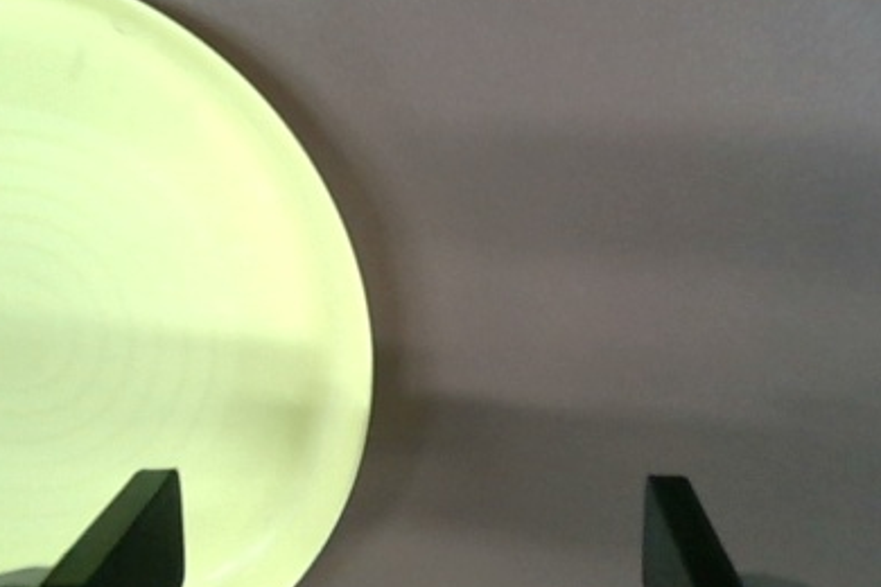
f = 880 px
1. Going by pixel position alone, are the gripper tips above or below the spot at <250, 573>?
Above
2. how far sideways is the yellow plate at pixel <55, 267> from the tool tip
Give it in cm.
Left: 9.0 cm
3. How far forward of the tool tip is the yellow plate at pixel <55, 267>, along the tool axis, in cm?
4.8 cm
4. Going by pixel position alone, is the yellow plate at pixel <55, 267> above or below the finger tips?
Above
